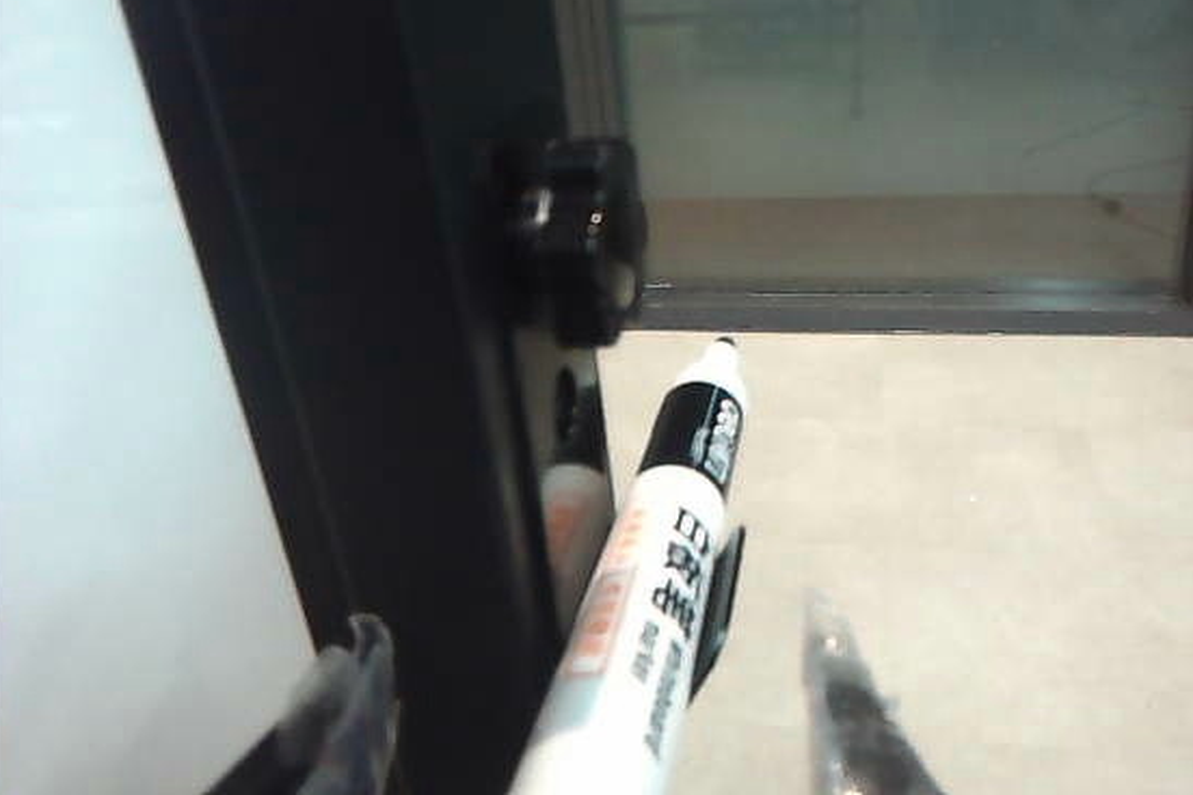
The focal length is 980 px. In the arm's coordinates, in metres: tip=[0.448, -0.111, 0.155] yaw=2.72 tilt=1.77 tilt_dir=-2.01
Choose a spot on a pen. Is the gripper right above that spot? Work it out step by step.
Pen: at (645, 625)
Spot straight below the gripper: (604, 733)
Offset right in the image ~ 0.003 m
Offset up in the image ~ 0.016 m
Image right, in the arm's axes = (cos(yaw), sin(yaw)) = (cos(2.72), sin(2.72)) = (-0.912, 0.409)
Image up, in the arm's axes = (-sin(yaw), cos(yaw)) = (-0.409, -0.912)
Move = offset right * image right + offset up * image up = 0.003 * (-0.912, 0.409) + 0.016 * (-0.409, -0.912) = (-0.009, -0.013) m
Goal = tip + move = (0.448, -0.111) + (-0.009, -0.013) = (0.439, -0.124) m
Distance to move = sqrt((-0.009)**2 + (-0.013)**2) = 0.016 m
Lined up (within 0.02 m)? 0.016 < 0.02, so yes
